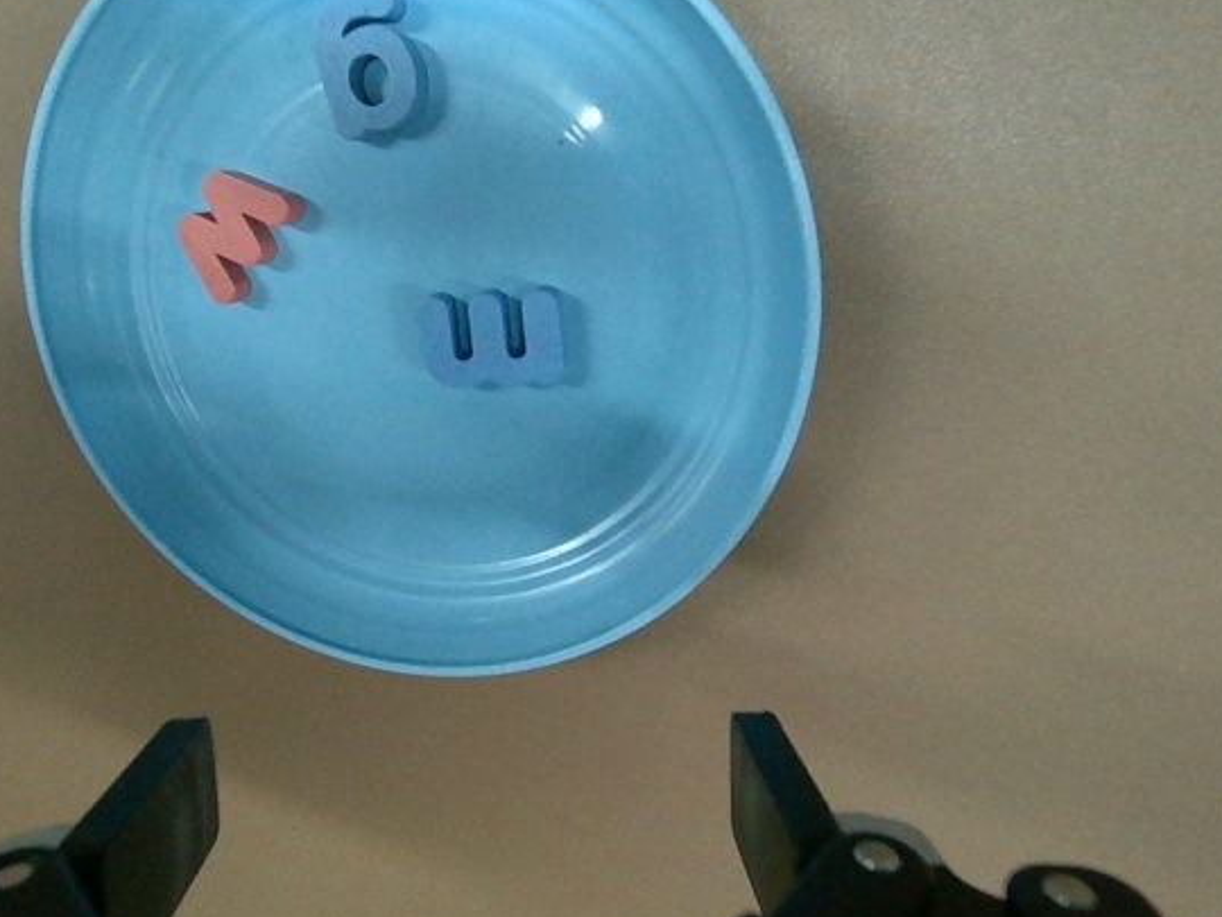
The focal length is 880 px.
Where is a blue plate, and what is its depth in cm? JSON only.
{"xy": [408, 521], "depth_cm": 24.6}
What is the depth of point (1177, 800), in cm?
23.3
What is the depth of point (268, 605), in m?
0.245
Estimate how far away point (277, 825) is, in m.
0.302
